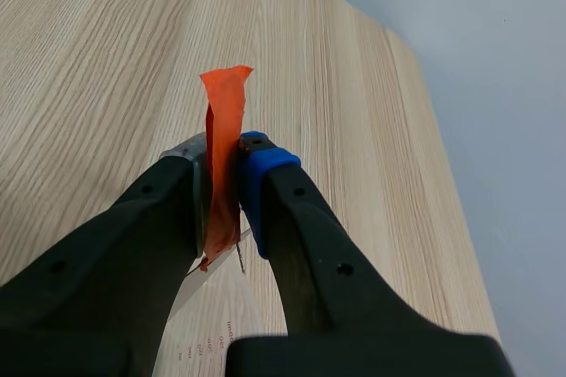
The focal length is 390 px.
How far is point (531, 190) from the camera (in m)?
0.688
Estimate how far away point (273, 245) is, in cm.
9.5
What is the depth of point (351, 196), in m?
0.392
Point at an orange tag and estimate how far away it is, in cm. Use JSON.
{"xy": [224, 82], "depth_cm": 11.1}
